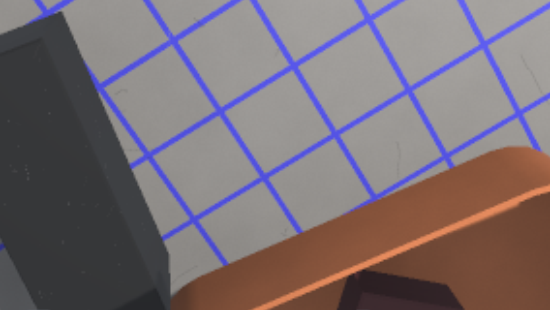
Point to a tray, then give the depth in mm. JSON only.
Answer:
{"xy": [502, 268], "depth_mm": 300}

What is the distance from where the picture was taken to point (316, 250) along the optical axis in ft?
0.89

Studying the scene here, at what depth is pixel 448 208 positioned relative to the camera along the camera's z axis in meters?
0.26

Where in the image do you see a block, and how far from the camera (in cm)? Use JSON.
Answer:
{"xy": [55, 183], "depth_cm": 21.9}

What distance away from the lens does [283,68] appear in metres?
0.26

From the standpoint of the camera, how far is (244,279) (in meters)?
0.27

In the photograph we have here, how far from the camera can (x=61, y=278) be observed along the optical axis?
0.754ft
